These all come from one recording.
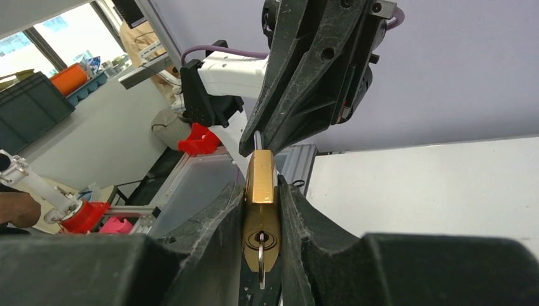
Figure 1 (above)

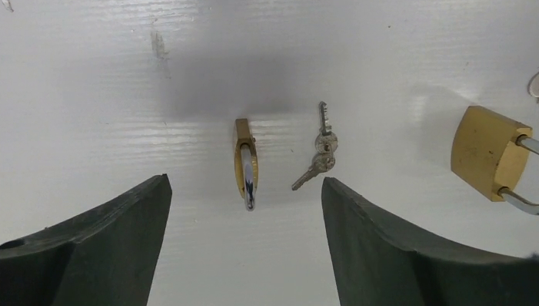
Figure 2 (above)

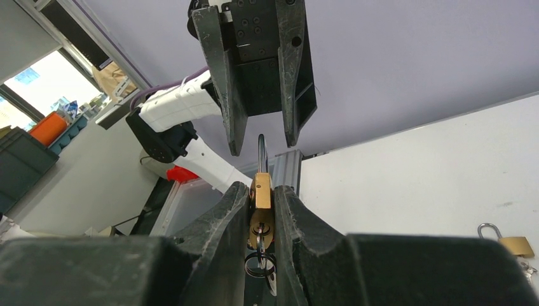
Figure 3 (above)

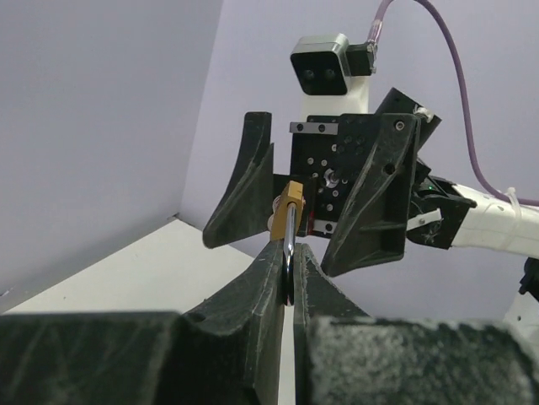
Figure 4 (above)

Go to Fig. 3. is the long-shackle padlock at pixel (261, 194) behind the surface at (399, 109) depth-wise no
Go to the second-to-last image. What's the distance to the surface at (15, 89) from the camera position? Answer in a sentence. The surface at (15, 89) is at a depth of 2.14 m.
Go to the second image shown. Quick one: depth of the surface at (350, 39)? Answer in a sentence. From the lens, the surface at (350, 39) is about 0.19 m away.
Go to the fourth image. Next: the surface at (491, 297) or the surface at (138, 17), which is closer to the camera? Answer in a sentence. When the surface at (491, 297) and the surface at (138, 17) are compared by distance to the camera, the closer is the surface at (138, 17).
